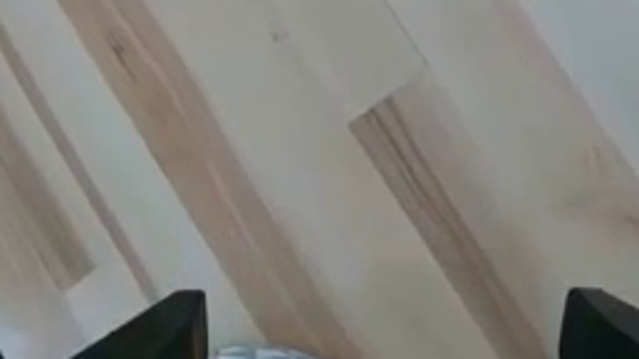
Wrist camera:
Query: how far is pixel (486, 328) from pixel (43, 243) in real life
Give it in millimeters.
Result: 228 millimeters
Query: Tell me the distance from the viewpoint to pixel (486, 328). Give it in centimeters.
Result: 34.2 centimeters
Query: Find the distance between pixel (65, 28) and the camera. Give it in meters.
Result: 0.397 meters
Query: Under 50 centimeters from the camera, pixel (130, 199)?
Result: yes
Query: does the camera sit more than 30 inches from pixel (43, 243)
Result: no
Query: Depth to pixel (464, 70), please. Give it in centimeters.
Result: 33.5 centimeters
